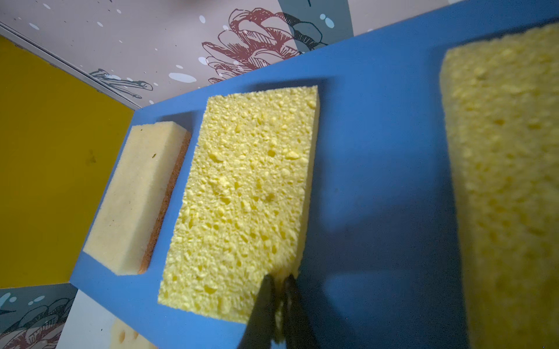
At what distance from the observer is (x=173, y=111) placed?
0.21 m

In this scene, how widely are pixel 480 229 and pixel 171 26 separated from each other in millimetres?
445

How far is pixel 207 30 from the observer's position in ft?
1.09

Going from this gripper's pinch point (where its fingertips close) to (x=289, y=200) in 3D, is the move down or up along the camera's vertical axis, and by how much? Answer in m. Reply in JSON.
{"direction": "up", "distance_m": 0.037}

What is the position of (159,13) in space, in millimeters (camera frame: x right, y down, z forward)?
(-194, -241, 317)

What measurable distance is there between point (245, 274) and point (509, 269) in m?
0.09

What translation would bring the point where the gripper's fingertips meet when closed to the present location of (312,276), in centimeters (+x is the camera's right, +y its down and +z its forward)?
(1.8, -0.3, 0.1)

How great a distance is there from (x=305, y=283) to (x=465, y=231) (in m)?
0.07

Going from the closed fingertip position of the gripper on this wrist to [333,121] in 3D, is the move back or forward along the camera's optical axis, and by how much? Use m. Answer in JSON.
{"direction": "forward", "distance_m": 0.022}

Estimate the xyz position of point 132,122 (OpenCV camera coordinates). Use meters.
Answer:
(-0.194, -0.062, 0.259)

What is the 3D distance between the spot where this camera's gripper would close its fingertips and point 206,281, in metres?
0.04

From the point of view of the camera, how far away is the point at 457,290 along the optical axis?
0.07m

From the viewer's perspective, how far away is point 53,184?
7.94 inches

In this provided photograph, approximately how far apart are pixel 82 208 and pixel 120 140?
0.08 meters

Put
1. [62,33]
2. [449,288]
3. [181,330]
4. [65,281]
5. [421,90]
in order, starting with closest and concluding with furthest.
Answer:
[449,288] < [421,90] < [181,330] < [65,281] < [62,33]

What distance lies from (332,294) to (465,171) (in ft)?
0.23

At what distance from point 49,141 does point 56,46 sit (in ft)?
1.34

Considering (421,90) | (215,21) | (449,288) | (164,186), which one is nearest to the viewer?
(449,288)

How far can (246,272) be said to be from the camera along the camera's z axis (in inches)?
3.67

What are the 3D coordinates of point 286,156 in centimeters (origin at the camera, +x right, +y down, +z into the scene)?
(0.4, -0.8, 10.5)

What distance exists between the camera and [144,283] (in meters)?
0.15

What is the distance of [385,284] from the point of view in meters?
0.08

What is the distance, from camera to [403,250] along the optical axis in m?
0.08

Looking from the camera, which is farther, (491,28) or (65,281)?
(65,281)

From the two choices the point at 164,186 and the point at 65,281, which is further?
the point at 65,281

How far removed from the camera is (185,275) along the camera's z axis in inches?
4.03
